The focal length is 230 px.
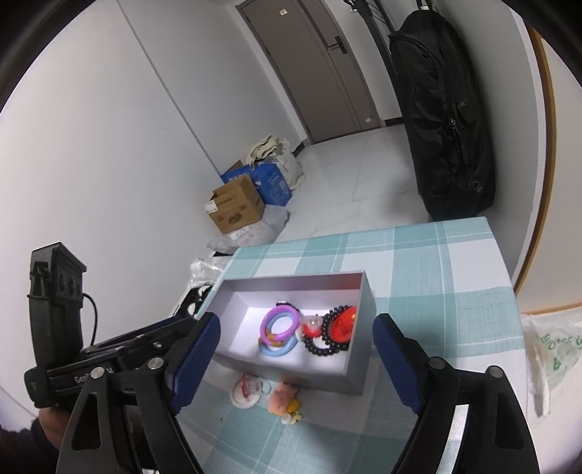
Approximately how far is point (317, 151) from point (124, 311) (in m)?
2.151

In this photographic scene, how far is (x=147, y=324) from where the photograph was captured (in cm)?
88.3

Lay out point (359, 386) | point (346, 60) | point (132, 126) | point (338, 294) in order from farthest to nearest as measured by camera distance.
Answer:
point (346, 60), point (132, 126), point (338, 294), point (359, 386)

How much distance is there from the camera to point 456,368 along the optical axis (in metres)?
0.131

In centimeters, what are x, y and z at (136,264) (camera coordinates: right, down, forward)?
(-73.6, 11.7, 89.6)

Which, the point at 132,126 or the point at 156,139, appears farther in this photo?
the point at 156,139

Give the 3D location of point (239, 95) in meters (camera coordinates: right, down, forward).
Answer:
(-0.442, -1.206, 1.623)

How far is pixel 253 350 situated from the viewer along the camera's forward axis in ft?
0.820

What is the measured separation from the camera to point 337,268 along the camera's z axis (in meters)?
0.300

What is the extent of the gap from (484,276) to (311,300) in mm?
202

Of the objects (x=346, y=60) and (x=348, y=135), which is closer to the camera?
(x=346, y=60)

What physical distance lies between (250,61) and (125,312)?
2.373 m

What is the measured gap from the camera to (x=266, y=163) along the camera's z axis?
4.866 ft

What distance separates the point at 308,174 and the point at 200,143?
2.943ft

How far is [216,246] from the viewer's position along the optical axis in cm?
125.2

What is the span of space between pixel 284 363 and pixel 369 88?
97.12 inches

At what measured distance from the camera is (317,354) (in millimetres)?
207

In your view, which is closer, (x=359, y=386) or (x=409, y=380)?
(x=409, y=380)

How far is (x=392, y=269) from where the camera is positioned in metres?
0.255

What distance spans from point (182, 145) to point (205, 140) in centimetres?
19.5

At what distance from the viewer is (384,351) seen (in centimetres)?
8.4

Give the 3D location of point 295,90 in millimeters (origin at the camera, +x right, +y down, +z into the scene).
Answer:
(43, -1620, 2141)

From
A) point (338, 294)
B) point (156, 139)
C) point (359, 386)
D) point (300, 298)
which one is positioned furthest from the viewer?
point (156, 139)
